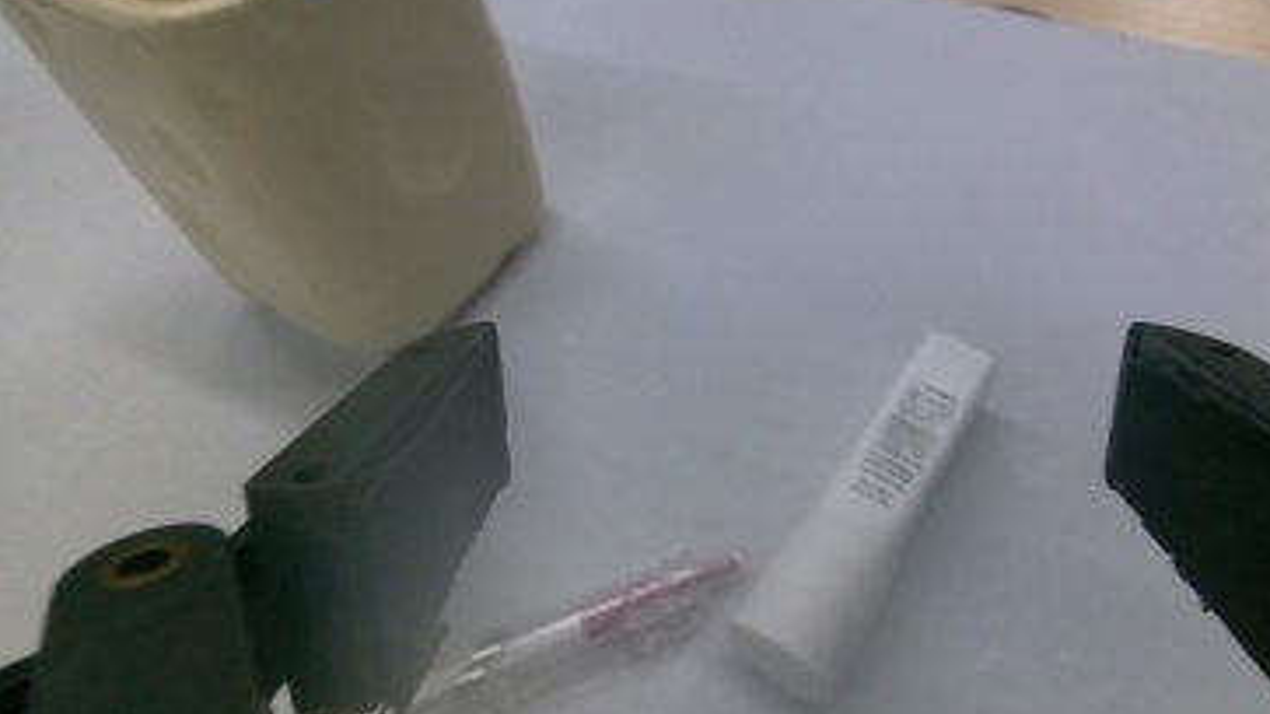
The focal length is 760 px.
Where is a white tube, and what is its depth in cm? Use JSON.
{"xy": [795, 628], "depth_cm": 14.4}
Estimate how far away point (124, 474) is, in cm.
19.7
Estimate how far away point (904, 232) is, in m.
0.24
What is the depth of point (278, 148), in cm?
15.5
